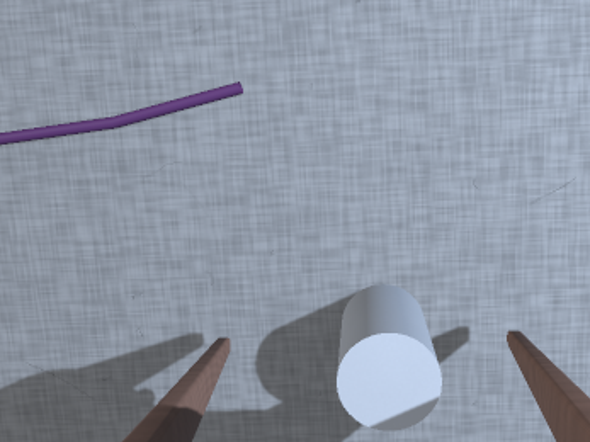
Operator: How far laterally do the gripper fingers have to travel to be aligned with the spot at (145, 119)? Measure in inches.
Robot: left 2.7
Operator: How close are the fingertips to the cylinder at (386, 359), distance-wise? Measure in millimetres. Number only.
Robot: 20
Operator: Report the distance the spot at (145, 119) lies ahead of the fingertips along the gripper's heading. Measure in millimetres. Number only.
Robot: 14
